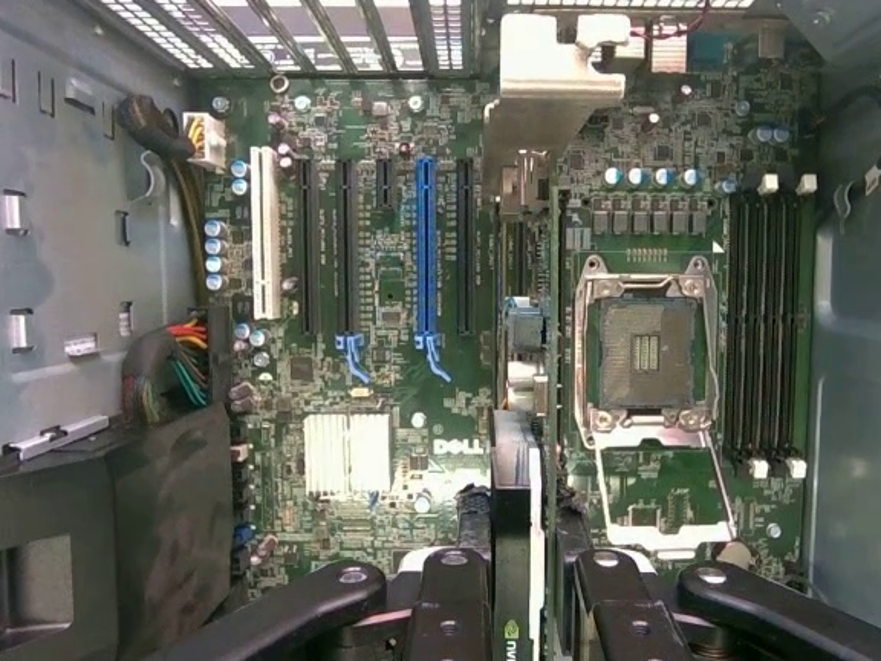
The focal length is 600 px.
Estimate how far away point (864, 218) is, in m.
0.285
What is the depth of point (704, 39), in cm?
30.0
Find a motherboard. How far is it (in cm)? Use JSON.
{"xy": [375, 276], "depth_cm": 31.5}
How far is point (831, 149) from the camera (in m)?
0.305
